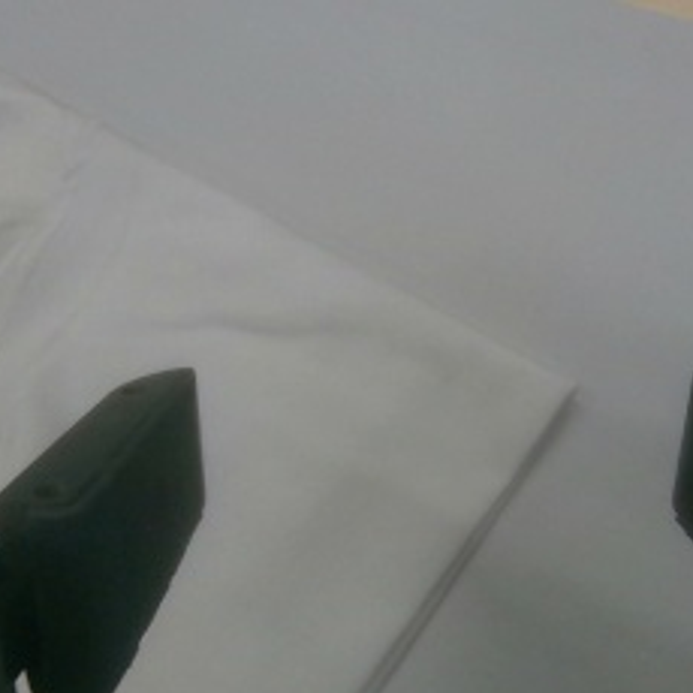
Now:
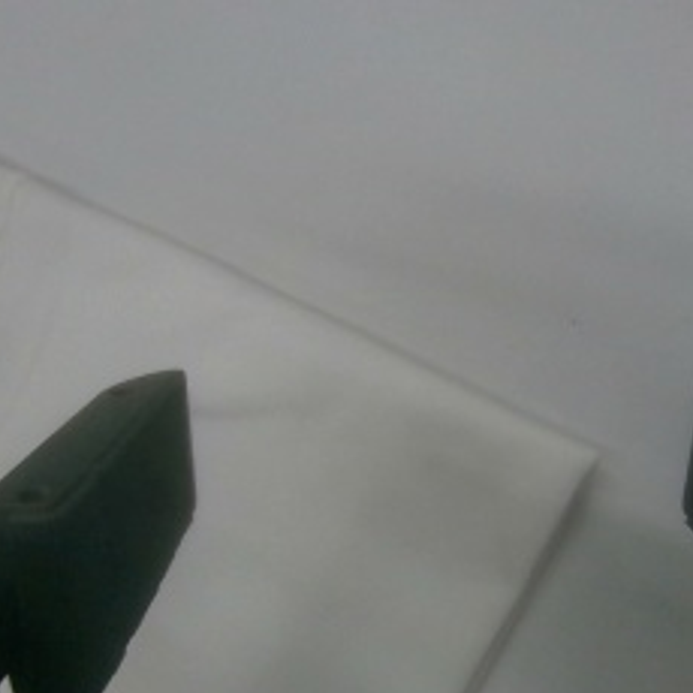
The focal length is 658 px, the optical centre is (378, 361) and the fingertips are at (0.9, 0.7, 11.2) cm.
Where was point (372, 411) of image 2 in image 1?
[387, 341]
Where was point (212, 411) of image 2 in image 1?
[247, 326]
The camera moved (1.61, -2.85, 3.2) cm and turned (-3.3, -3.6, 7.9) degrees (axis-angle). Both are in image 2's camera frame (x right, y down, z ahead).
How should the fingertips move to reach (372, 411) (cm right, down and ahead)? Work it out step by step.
Same point in image 1: (387, 341)
Lens distortion: small
With the camera's turn undone = (387, 341) rotated by (3.3, 3.6, -7.9) degrees = (423, 299)
Shift in y = 299 - 411 = -112 px
Pixels from centre = 299 - 361 = -62 px
Depth = (focal length * move down - pixels from centre * move ahead) / shift = (658 * (-2.85) - (-62) * 3.2) / (-112) = (-1875.3 - (-198.4)) / (-112) = -1676.9 / (-112) = 15.0 cm
Right of the camera = (x - centre x) * depth / focal length = (372 - 378) * 15.0 / 658 = -0.1 cm
Down from the camera = (y - centre y) * depth / focal length = (411 - 361) * 15.0 / 658 = 1.1 cm
Offset = (right, down, depth) - fingertips = (-0.1, 1.1, 15.0) - (0.9, 0.7, 11.2) = (-1.0, 0.4, 3.8) cm
Would closing now pinch that exact spot? no
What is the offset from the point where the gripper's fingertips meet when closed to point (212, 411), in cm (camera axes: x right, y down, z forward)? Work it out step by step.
Same point in image 1: (247, 326)
Lens distortion: small
With the camera's turn undone = (247, 326) rotated by (3.3, 3.6, -7.9) degrees = (283, 304)
Shift in y = 304 - 411 = -107 px
Pixels from centre = 304 - 361 = -57 px
Depth = (focal length * move down - pixels from centre * move ahead) / shift = (658 * (-2.85) - (-57) * 3.2) / (-107) = (-1875.3 - (-182.4)) / (-107) = -1692.9 / (-107) = 15.8 cm
Right of the camera = (x - centre x) * depth / focal length = (212 - 378) * 15.8 / 658 = -4.0 cm
Down from the camera = (y - centre y) * depth / focal length = (411 - 361) * 15.8 / 658 = 1.2 cm
Offset = (right, down, depth) - fingertips = (-4.0, 1.2, 15.8) - (0.9, 0.7, 11.2) = (-4.9, 0.5, 4.6) cm
Would closing now pinch that exact spot? no
